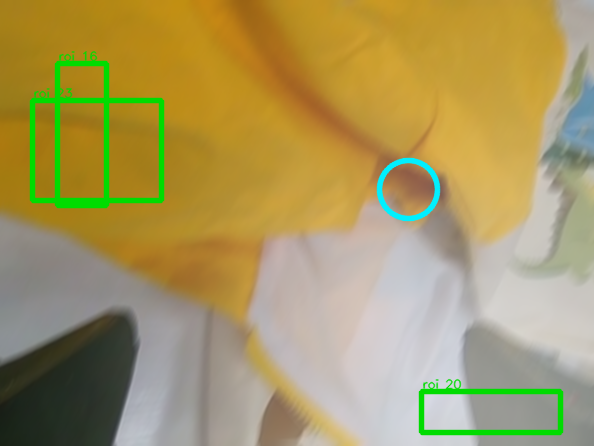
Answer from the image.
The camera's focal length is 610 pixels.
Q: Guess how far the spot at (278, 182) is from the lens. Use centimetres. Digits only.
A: 26.4
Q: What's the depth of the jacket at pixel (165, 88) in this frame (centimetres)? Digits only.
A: 23.5
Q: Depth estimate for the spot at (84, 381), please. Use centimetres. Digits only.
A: 12.1
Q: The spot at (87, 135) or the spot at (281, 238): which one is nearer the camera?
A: spot at (87, 135)
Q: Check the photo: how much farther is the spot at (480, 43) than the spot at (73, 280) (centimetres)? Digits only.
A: 5.0
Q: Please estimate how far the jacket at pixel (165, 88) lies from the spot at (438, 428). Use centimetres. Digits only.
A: 31.8
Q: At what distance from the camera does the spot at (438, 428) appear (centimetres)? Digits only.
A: 42.9
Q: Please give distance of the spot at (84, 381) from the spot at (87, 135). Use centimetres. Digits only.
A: 14.9
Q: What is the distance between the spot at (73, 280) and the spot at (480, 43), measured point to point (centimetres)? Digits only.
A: 23.3
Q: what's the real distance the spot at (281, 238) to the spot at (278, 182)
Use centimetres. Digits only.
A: 4.9
